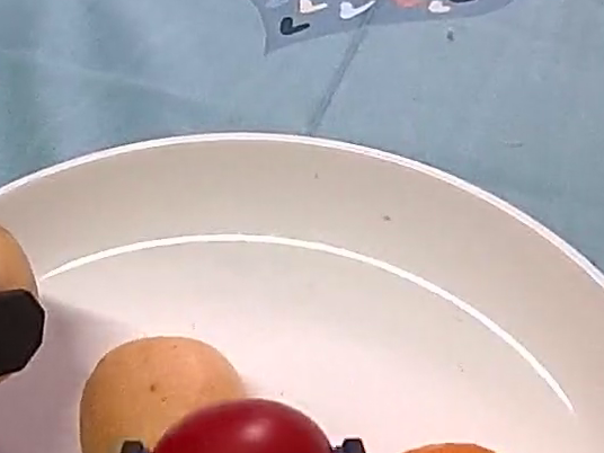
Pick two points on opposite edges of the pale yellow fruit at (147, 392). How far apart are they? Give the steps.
True size: about 4.1 cm
Edge pixels: (78, 437), (214, 349)
Size in the image = sqrt((214 - 78)^2 + (437 - 349)^2) = 162 px
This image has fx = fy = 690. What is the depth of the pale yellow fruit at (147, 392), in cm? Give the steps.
Distance from the camera = focal length * true size / size in the image = 690 * 4.1 / 162 = 17.5 cm
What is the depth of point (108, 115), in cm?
28.2
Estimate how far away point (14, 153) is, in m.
0.27
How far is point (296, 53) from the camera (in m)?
0.30
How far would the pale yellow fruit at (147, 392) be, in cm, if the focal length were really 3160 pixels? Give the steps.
Distance from the camera = focal length * true size / size in the image = 3160 * 4.1 / 162 = 80.0 cm
